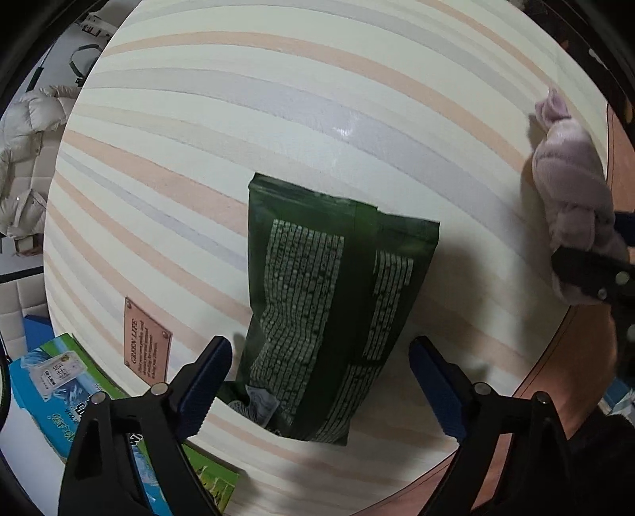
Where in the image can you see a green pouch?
(330, 302)

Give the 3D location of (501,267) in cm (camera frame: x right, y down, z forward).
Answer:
(8.8, -0.1, 9.4)

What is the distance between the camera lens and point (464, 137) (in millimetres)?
84

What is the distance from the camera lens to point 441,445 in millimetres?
121

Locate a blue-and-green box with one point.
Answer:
(60, 381)

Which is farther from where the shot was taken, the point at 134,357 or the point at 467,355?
the point at 134,357

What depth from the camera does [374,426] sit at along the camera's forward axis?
0.121 m

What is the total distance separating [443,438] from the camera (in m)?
0.120

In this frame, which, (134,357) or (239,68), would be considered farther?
(134,357)

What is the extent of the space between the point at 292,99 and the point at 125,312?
0.168 m

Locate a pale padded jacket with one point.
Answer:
(28,155)

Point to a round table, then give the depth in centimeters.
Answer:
[278, 91], 9.0 centimeters

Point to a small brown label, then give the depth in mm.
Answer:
(148,347), 132 mm

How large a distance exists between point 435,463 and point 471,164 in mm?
201

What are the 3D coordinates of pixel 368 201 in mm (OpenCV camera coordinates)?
(20, -28, 97)

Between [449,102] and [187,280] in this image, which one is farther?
[187,280]

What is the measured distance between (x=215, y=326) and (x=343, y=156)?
0.342 ft

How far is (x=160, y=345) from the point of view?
5.11 inches

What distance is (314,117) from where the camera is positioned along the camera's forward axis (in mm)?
91

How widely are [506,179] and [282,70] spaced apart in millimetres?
119

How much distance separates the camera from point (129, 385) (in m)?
0.149

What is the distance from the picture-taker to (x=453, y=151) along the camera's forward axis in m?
0.086
